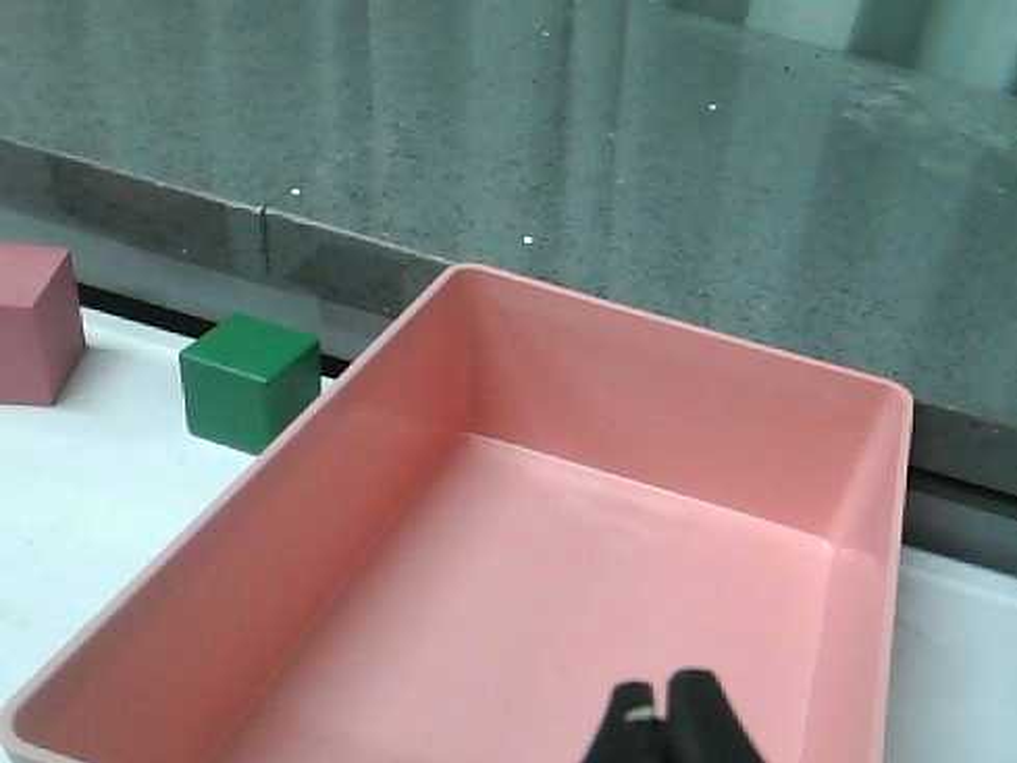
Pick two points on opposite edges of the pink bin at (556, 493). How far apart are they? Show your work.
Physical size ≈ 24.8 cm
Edges: (111, 605), (886, 670)
Size in pixels = √((886 - 111)² + (670 - 605)²) = 778 px
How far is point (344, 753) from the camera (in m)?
0.395
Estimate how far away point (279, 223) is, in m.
0.539
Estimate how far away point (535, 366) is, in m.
0.535
